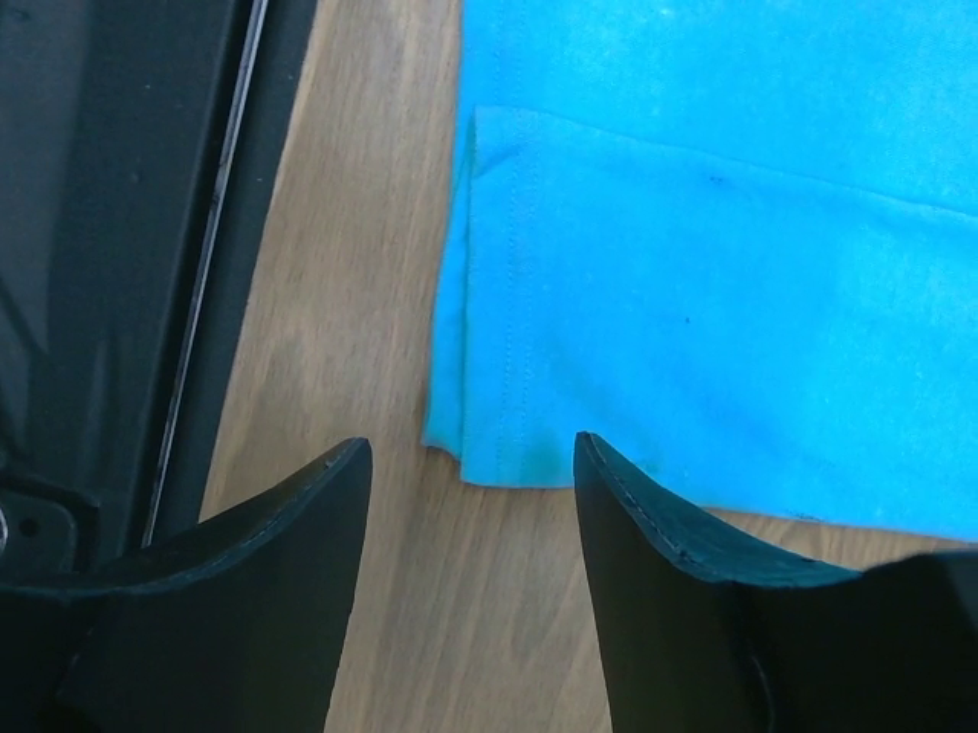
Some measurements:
From the end effector fingertips to the cloth near (810, 396) it is 108 mm.
